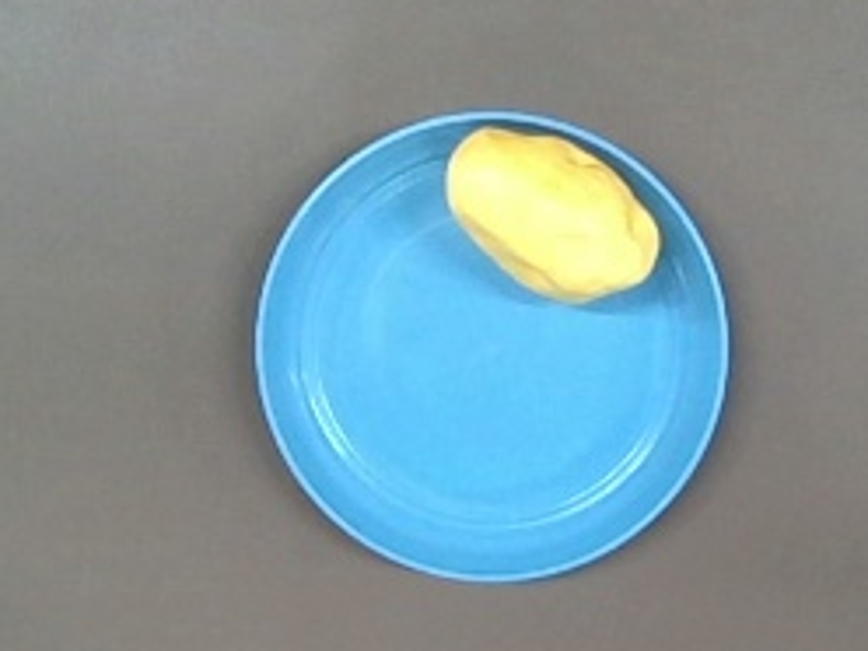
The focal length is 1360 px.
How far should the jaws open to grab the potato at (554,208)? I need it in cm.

5.9

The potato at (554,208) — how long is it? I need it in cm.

8.9

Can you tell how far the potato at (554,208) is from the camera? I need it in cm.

53.5

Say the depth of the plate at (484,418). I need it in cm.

59.7

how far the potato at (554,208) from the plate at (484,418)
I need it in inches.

4.2

